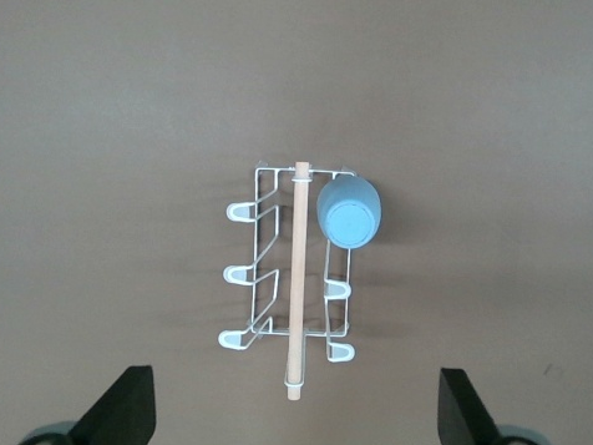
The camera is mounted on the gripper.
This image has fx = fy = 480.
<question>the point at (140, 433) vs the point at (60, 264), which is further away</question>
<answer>point at (60, 264)</answer>
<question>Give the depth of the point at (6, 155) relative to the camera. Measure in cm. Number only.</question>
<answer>67.2</answer>
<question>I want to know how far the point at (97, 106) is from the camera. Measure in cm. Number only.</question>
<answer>65.8</answer>
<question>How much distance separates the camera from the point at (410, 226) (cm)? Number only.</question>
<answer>65.8</answer>
